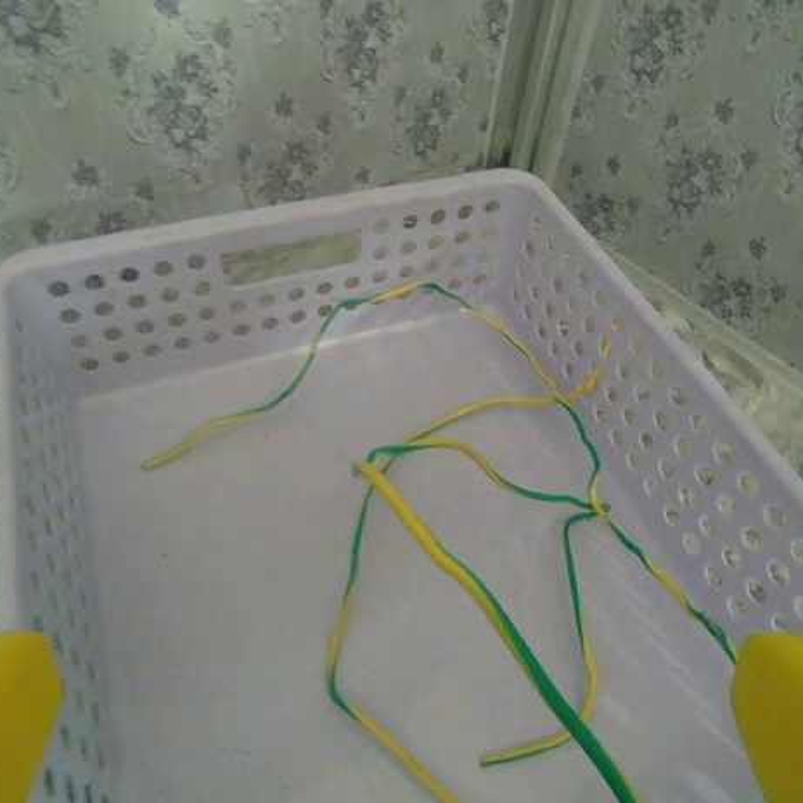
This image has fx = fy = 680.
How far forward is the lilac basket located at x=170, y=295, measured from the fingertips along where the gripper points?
Roughly 23.9 cm ahead of the tips.
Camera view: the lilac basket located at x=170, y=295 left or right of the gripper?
Pretty sure it's left.
